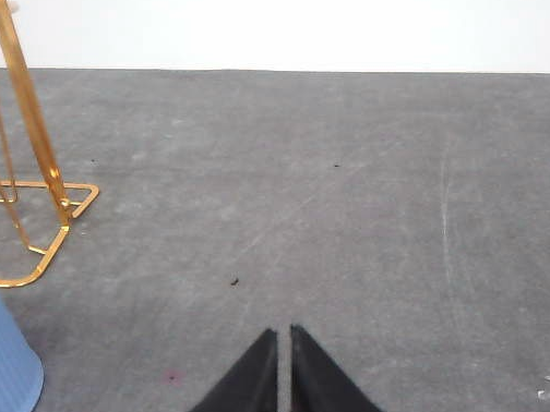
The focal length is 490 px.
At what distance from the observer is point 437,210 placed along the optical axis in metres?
0.38

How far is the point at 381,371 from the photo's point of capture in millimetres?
250

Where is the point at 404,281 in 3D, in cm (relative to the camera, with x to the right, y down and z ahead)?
(8.2, 4.8, 31.0)

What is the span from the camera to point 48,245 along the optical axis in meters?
0.35

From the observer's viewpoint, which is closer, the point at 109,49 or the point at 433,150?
the point at 433,150

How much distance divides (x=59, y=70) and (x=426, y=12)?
49.8 centimetres

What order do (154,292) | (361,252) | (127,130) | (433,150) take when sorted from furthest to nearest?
1. (127,130)
2. (433,150)
3. (361,252)
4. (154,292)

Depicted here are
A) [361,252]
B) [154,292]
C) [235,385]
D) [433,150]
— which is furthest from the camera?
[433,150]

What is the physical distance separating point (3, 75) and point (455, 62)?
60.7cm

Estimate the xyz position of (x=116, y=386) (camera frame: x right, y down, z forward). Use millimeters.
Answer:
(-79, 90, 245)

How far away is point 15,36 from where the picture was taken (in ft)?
0.97

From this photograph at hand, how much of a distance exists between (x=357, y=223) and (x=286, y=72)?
0.38 metres

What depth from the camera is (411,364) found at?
25.4cm

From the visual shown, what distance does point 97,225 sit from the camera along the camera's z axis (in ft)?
1.21

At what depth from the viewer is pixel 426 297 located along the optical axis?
29.8 cm

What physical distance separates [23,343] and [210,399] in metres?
0.19

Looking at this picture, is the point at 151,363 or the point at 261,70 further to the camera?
the point at 261,70

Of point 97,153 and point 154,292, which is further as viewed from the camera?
point 97,153

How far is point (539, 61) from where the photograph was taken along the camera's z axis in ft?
2.18

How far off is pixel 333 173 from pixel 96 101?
319mm

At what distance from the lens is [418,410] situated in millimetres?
231

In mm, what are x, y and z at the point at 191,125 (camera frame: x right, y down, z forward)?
(-88, -85, 528)

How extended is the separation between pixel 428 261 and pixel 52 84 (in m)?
0.54
